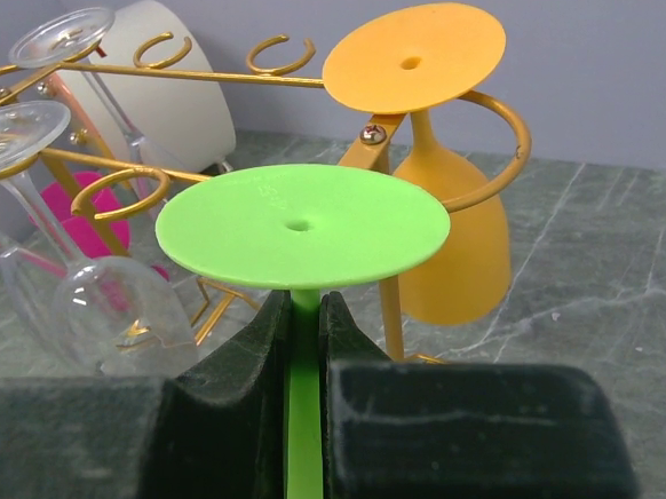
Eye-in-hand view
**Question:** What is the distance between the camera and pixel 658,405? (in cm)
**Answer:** 39 centimeters

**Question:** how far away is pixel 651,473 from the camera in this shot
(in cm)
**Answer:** 36 centimeters

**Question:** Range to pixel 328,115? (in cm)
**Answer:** 71 centimeters

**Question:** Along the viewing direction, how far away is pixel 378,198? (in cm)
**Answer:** 13 centimeters

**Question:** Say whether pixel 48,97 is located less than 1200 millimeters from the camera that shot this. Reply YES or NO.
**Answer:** YES

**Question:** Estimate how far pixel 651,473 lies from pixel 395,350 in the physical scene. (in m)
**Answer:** 0.27 meters

